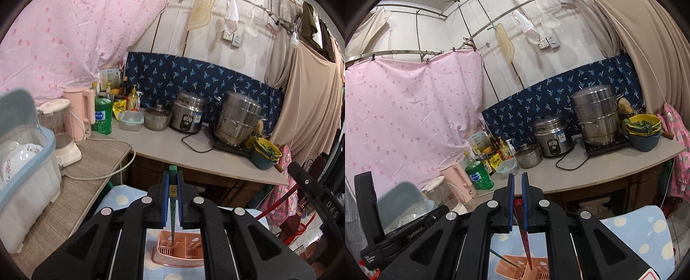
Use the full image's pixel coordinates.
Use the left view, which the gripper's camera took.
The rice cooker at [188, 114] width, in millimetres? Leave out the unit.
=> 215
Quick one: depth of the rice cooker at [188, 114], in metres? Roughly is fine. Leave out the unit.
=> 0.83
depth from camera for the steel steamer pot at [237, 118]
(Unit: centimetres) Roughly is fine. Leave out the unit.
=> 71
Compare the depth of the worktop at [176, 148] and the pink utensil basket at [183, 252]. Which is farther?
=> worktop
